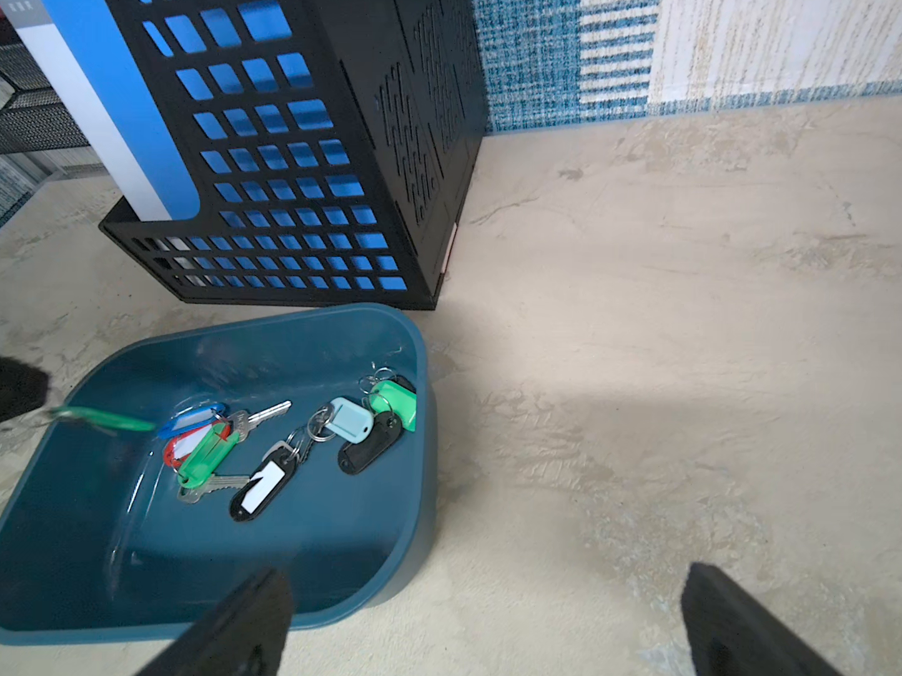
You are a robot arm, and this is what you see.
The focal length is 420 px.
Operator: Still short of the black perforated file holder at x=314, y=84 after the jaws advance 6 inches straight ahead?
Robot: Yes
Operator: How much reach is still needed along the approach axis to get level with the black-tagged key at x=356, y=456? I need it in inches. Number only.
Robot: 6.4
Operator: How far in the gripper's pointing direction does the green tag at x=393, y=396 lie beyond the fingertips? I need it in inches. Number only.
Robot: 7.5
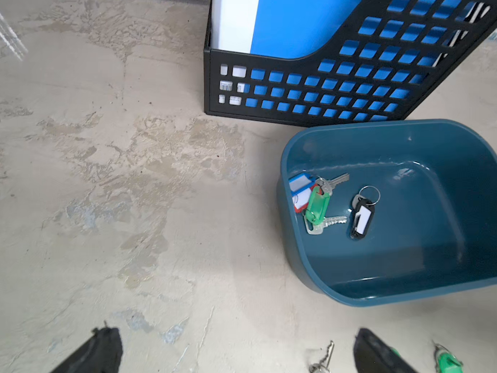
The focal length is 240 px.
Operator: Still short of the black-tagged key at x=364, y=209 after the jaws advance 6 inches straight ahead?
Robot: Yes
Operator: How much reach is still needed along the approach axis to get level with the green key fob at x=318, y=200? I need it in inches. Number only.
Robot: 7.7
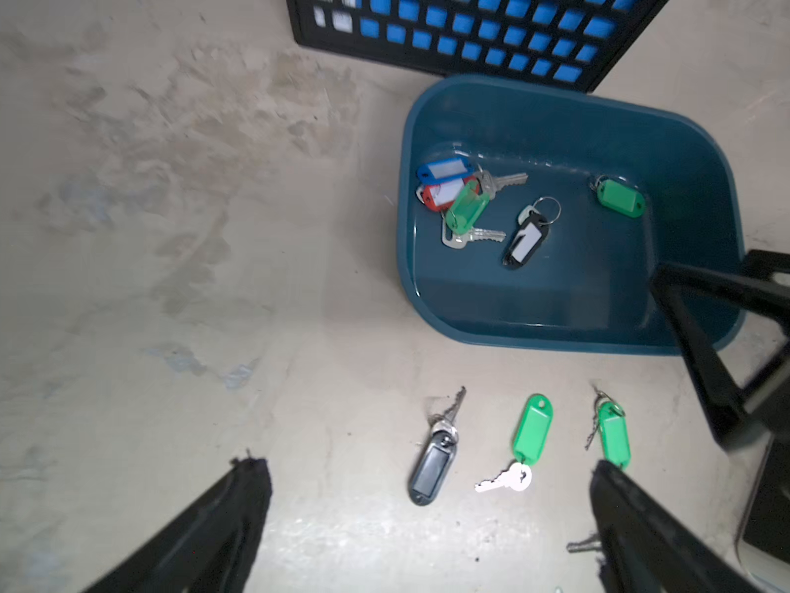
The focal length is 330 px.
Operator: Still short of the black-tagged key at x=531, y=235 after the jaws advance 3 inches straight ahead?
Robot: Yes
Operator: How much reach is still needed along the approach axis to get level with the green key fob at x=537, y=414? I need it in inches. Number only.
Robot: 4.7
